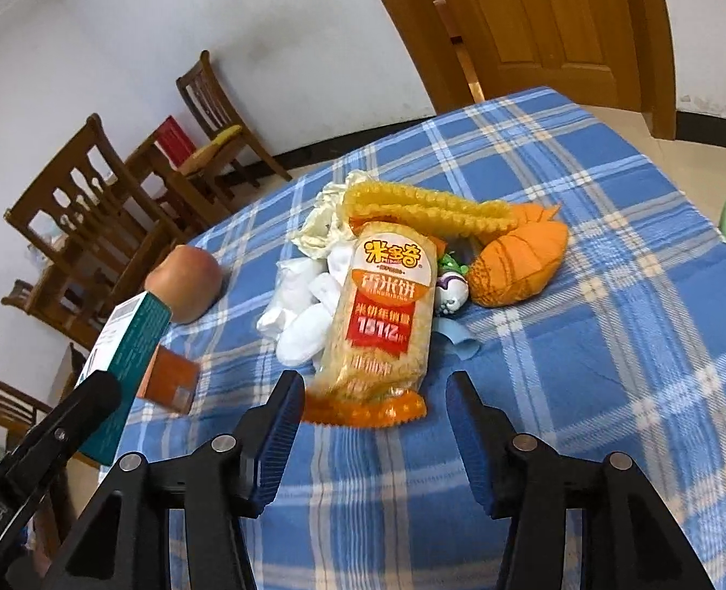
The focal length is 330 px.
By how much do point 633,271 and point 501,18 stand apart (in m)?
1.479

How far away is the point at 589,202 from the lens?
166 millimetres

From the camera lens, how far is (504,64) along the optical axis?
1141 millimetres

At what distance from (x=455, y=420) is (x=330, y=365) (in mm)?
54

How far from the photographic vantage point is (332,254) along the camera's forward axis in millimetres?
184

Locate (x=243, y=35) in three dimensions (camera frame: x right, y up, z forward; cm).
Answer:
(-58.1, 121.6, 115.6)

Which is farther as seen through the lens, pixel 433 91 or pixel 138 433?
pixel 433 91

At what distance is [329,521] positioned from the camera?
132 mm

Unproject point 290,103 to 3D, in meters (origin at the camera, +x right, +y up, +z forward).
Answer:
(-0.373, 0.963, 1.464)

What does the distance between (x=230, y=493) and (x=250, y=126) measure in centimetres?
203.0

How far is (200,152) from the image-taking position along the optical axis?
5.095 ft

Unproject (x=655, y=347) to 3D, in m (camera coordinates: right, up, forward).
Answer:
(0.129, -0.024, 0.104)

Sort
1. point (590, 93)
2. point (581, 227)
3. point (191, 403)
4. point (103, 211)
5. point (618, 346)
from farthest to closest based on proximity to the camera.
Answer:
point (590, 93)
point (103, 211)
point (191, 403)
point (581, 227)
point (618, 346)

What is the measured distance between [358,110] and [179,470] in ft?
5.195

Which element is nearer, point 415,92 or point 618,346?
point 618,346

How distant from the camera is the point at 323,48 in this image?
3.721 feet

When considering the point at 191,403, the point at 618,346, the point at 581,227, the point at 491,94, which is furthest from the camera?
the point at 491,94

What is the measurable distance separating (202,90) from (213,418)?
1878mm

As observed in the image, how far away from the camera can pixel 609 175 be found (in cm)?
16.9

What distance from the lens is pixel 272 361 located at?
0.213 m

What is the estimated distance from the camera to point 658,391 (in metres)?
0.095

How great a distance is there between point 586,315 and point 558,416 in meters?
0.050

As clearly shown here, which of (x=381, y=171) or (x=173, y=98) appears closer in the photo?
(x=381, y=171)
